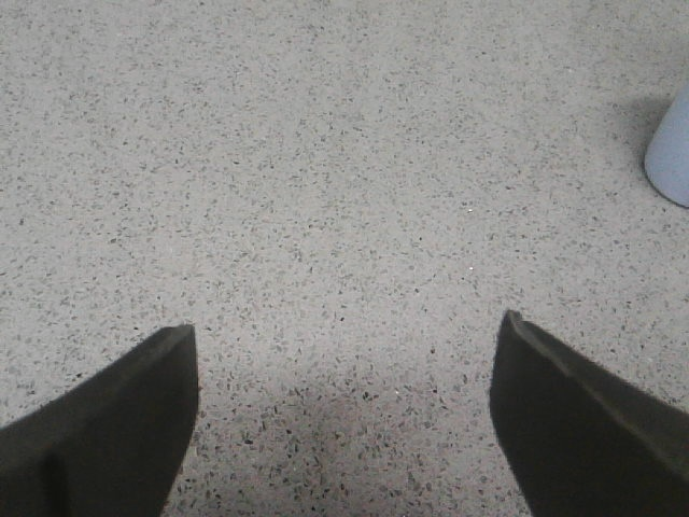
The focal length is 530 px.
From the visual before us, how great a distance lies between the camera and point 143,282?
0.27 metres

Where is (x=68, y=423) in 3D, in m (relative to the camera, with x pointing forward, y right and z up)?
(0.071, -0.037, -0.025)

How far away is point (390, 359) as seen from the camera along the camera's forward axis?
0.857 feet

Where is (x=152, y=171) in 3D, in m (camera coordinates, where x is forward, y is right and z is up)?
(0.302, -0.110, 0.036)

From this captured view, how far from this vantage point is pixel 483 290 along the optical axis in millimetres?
286

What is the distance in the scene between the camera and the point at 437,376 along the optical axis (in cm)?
25.9

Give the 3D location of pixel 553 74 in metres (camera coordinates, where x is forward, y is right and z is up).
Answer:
(0.379, 0.149, 0.114)

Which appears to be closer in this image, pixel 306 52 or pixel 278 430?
pixel 278 430

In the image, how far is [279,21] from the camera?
377mm

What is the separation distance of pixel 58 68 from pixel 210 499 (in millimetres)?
270

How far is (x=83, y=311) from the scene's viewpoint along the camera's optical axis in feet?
0.84

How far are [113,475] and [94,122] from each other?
28.2 centimetres

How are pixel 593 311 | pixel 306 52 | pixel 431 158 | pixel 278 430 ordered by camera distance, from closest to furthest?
1. pixel 278 430
2. pixel 593 311
3. pixel 431 158
4. pixel 306 52

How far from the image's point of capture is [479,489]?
0.773 ft

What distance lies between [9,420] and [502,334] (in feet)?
0.72

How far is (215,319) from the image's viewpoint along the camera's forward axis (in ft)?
0.86

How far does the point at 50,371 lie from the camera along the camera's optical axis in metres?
0.24

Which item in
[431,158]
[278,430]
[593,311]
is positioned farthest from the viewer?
[431,158]

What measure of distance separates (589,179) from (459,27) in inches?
5.93

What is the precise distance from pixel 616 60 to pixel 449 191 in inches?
7.40

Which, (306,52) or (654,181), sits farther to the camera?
(306,52)

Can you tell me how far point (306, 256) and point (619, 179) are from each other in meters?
0.21

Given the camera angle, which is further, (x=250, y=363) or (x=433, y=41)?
(x=433, y=41)
